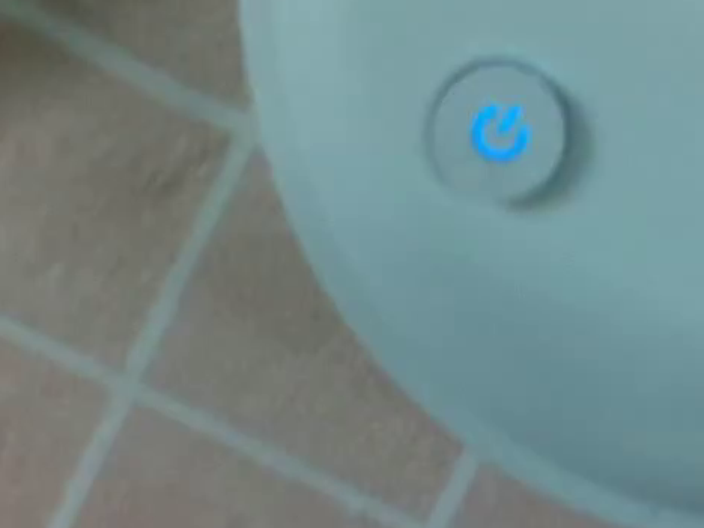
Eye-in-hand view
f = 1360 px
Query: Range to the surface at column 625, row 51? No need to be exact. Spell it out.
Result: six inches
Query: Tell me if the surface at column 33, row 289 is beyond 4.6 inches from the camera.
Result: yes
Query: How far are the surface at column 625, row 51 and the surface at column 33, row 289 from each other? No need to be exact. Spell it out.
Result: four inches
